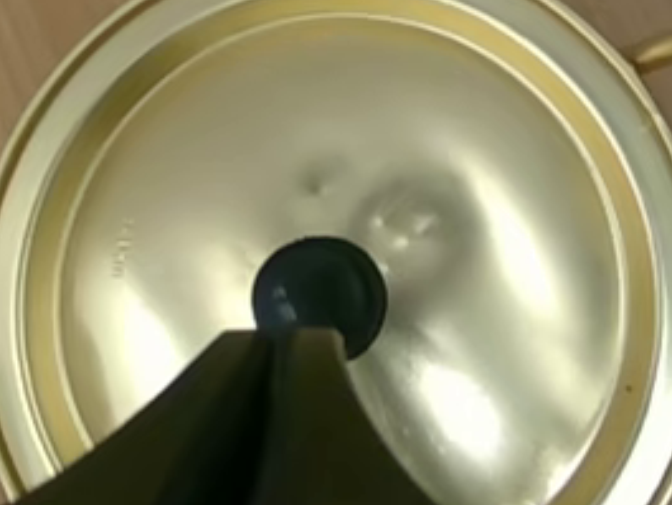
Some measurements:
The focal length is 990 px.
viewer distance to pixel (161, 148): 9 in
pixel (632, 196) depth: 8 in
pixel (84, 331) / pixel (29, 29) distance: 5 in
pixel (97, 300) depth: 10 in
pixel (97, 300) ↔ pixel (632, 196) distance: 5 in
